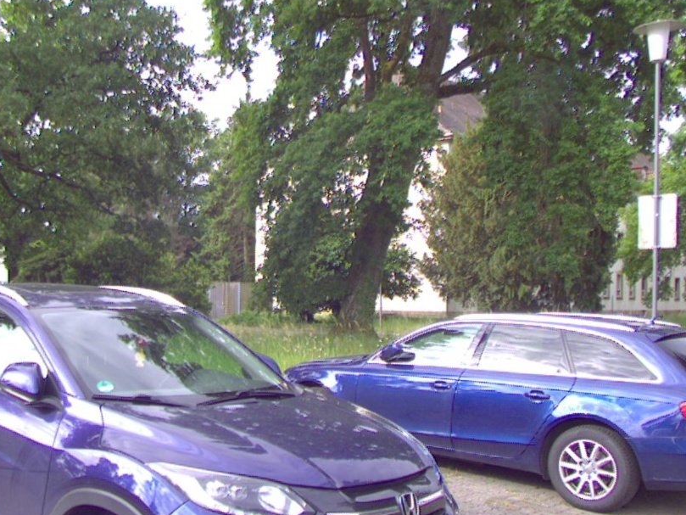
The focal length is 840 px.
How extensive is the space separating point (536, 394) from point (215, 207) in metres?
64.5

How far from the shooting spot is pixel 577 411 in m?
6.95

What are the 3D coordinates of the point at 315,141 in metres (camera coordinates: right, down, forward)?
(-0.87, -3.19, 24.71)

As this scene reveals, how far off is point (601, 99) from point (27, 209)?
60.2 ft

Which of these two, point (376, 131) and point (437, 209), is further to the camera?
point (437, 209)

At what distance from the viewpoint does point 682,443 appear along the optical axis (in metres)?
6.56

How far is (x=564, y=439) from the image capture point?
7025 mm

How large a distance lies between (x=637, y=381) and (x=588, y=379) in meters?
0.34

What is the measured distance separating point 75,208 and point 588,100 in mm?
16075

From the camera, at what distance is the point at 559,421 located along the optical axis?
277 inches

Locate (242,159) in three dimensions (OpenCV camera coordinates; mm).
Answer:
(-4011, -3684, 32965)

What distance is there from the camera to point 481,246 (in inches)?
1839

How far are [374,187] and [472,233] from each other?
21021 mm

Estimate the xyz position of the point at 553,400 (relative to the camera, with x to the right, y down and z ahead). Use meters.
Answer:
(1.61, 1.10, 7.09)

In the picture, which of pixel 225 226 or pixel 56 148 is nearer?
pixel 56 148

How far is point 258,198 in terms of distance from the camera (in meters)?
30.5

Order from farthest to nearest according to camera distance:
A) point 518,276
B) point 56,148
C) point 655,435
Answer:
point 518,276 > point 56,148 > point 655,435

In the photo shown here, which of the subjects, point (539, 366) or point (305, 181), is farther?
point (305, 181)

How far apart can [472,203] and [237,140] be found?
1639 cm

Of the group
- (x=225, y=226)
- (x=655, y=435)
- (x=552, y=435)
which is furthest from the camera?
(x=225, y=226)

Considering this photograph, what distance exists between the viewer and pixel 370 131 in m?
22.3

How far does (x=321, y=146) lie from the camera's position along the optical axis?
23.9m

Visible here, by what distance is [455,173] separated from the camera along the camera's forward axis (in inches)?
1788
